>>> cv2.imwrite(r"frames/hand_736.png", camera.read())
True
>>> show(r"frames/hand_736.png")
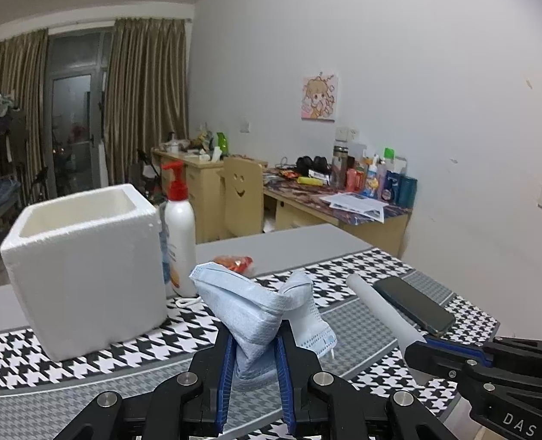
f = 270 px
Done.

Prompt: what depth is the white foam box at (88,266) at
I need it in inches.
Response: 8.5 inches

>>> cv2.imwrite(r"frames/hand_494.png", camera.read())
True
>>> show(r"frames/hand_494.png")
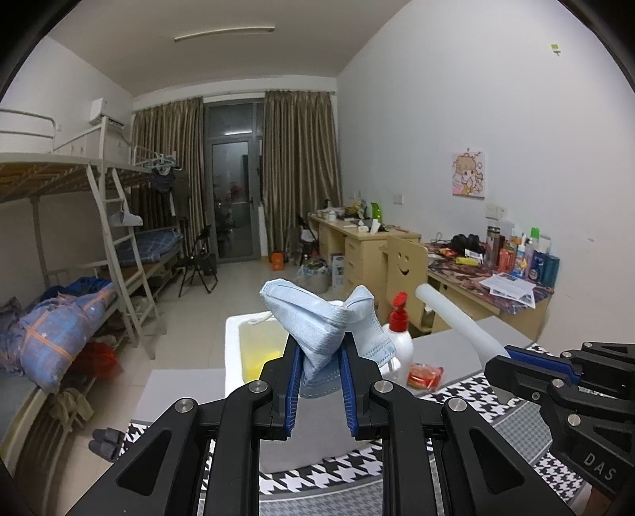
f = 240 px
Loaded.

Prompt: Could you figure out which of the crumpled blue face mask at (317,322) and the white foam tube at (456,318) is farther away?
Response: the white foam tube

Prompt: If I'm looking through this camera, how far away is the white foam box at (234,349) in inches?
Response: 10.3 inches

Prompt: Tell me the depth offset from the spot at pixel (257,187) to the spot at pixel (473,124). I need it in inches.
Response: -95.4 inches

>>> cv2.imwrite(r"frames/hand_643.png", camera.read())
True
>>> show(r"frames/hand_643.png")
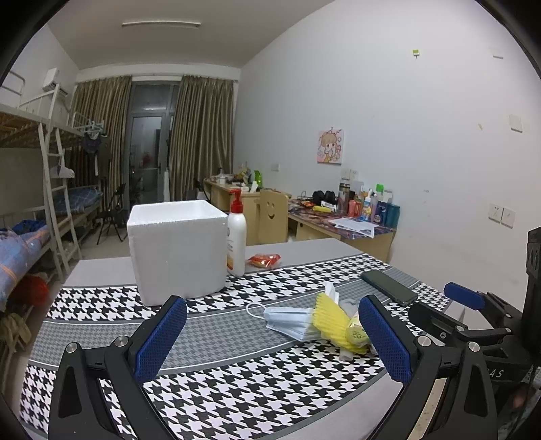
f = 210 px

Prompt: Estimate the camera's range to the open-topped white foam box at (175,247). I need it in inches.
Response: 12.6 inches

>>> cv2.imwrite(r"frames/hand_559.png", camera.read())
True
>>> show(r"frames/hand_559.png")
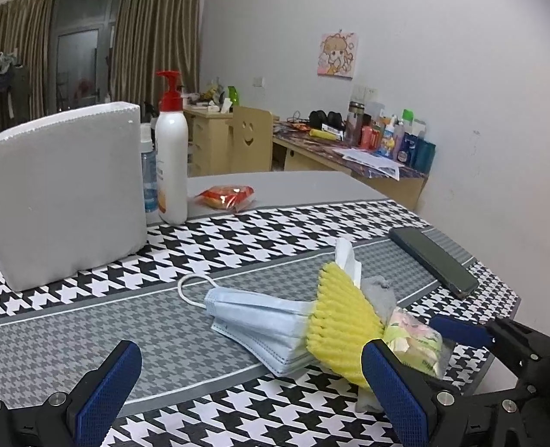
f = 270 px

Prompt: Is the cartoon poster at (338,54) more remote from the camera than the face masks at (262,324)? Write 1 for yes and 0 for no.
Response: 1

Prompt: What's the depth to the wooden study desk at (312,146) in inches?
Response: 38.1 inches

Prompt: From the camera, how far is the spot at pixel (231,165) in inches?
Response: 55.9 inches

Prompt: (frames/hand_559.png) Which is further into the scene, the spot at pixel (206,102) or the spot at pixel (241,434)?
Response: the spot at pixel (206,102)

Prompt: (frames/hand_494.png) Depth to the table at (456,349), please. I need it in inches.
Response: 18.9 inches

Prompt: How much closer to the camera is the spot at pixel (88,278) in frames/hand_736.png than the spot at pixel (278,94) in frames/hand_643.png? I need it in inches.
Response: 78.6 inches

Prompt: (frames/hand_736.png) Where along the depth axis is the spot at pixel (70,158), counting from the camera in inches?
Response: 112.0 inches

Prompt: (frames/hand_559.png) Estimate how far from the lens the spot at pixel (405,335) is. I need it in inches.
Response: 6.0 inches

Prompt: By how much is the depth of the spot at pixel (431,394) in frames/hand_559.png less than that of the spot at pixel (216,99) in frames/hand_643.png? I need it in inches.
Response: 124.1 inches

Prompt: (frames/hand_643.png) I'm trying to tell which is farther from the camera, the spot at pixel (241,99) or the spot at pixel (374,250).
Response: the spot at pixel (241,99)

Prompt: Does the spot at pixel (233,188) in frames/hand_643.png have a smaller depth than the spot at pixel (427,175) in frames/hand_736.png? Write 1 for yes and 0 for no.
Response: 0

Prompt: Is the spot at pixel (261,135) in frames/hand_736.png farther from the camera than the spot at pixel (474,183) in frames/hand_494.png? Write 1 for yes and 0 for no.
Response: 1

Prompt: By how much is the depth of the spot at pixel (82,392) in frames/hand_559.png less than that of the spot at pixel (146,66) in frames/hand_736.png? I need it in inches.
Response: 112.7 inches

